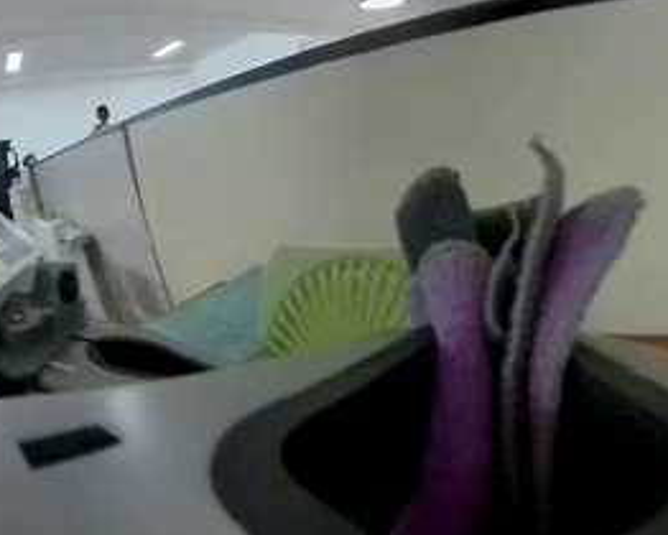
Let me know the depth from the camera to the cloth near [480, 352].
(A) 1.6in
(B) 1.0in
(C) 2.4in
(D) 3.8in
D
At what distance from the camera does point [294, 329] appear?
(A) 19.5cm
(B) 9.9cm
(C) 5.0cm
A
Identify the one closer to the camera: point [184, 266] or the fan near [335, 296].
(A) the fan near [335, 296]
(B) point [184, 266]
A
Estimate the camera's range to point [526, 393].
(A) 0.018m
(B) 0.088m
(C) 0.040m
B
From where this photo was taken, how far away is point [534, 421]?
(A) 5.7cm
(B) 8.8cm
B
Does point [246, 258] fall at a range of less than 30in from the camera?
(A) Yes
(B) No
A
